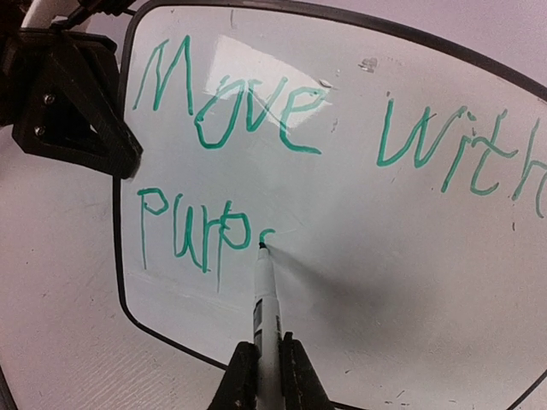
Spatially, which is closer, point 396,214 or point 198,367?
point 396,214

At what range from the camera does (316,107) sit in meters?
0.11

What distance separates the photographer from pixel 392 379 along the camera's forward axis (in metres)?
0.14

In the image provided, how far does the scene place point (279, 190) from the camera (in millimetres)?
123

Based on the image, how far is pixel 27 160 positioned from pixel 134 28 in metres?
0.34

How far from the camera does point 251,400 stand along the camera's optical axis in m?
0.07

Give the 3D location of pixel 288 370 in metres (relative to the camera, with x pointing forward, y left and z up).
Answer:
(0.074, -0.006, -0.046)

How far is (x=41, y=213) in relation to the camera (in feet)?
0.88

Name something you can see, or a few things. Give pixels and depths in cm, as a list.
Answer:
- whiteboard (385,273): 12.1 cm
- white marker (266,299): 10.4 cm

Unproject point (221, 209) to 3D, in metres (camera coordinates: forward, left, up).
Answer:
(0.135, 0.021, -0.002)

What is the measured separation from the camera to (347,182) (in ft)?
0.37

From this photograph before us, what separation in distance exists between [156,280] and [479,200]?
6.77 inches

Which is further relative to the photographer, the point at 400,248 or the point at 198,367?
the point at 198,367

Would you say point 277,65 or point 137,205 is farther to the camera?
point 137,205

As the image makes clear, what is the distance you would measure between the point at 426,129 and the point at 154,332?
0.666 feet

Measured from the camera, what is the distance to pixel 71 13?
0.374 ft

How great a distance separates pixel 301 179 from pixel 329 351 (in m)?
0.10

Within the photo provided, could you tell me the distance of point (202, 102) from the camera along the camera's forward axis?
0.393ft
